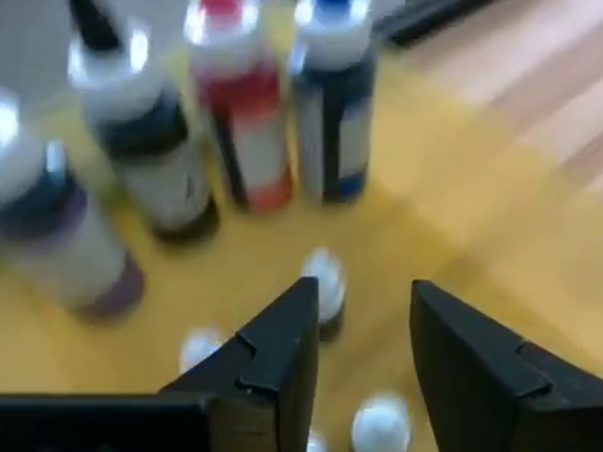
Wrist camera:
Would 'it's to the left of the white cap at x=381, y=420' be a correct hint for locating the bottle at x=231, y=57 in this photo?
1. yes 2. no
1
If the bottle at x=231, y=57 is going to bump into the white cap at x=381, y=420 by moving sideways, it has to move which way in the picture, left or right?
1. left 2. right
2
